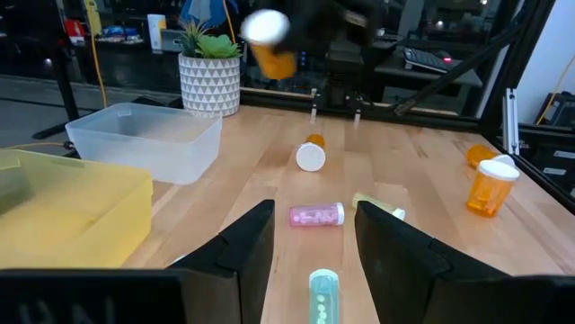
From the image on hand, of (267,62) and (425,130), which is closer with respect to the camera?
(267,62)

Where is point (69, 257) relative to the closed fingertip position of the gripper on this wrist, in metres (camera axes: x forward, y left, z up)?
(0.101, 0.172, -0.049)

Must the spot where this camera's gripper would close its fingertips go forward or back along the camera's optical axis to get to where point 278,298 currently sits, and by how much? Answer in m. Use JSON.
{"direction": "forward", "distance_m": 0.148}

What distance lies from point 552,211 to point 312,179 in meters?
0.352

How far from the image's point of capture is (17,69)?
125.66 inches

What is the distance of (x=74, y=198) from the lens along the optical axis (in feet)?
1.104

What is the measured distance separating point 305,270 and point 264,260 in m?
0.218

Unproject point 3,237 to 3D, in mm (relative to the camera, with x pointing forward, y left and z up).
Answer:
(293, 291, -73)

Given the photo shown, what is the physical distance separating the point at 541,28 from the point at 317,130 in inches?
19.85

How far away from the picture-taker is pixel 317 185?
42.9 centimetres

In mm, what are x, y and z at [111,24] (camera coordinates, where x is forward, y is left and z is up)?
(2314, 1434, 1124)

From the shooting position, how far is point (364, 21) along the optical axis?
0.310 m

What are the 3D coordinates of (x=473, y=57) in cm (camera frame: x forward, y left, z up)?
(67.8, -43.3, 25.3)

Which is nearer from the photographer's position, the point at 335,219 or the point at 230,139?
the point at 335,219

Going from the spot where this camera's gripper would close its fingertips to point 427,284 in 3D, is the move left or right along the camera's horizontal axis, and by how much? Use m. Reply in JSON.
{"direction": "right", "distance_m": 0.018}

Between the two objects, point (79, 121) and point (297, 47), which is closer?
point (297, 47)

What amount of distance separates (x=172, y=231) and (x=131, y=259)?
50 mm

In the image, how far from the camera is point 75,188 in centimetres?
33.2

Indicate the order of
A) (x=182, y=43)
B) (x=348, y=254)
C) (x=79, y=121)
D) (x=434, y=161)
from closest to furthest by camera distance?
(x=348, y=254)
(x=79, y=121)
(x=434, y=161)
(x=182, y=43)

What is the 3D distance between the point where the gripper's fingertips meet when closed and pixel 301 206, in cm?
27.6

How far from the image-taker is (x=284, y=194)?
40.3cm

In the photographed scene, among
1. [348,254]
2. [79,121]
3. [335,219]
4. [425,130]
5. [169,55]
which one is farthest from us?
[169,55]

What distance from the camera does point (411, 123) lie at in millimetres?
713

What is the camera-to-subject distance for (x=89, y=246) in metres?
0.226

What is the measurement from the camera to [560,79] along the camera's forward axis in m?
2.725

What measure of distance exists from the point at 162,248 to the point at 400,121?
613mm

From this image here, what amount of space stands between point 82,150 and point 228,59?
1.105 ft
